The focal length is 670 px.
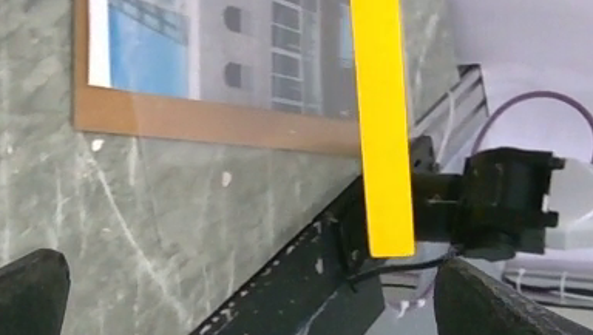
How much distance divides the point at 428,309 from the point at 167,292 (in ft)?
1.243

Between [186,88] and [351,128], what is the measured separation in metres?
0.198

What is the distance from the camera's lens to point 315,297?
1.723ft

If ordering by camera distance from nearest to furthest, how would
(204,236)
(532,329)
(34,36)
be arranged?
(532,329) → (34,36) → (204,236)

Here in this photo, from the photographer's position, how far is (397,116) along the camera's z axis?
281 millimetres

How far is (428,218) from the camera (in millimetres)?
580

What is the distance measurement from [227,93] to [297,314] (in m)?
0.180

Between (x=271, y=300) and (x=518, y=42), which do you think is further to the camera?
(x=518, y=42)

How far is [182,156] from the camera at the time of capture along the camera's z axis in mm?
408

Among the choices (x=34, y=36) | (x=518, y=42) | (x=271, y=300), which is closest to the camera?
(x=34, y=36)

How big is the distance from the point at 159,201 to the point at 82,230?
0.057m

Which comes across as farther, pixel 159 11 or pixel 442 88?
pixel 442 88

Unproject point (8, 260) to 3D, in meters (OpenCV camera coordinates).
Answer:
(-0.137, 0.044, 0.310)

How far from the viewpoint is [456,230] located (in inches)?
22.19

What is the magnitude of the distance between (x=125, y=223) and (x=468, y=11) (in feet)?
1.885

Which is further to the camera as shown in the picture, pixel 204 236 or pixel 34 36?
pixel 204 236

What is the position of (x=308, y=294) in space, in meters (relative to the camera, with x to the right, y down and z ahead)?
(0.008, 0.098, 0.515)

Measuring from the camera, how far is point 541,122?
827mm

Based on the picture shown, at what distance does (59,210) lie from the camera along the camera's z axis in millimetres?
334

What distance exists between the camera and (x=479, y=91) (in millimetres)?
832

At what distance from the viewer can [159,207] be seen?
0.391 metres

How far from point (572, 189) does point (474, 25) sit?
350mm

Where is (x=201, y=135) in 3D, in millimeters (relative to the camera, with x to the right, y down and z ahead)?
(-60, -20, 417)
